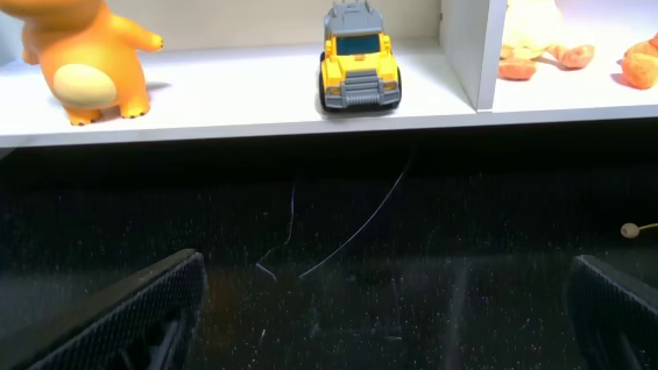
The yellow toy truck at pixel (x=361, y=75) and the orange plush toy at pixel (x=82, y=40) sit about 8.2 in from each other.
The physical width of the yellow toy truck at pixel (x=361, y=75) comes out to 2.1 in.
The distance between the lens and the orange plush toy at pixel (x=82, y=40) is 10.8 in.
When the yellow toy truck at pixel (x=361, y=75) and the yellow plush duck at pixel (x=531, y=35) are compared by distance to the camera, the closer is the yellow toy truck.
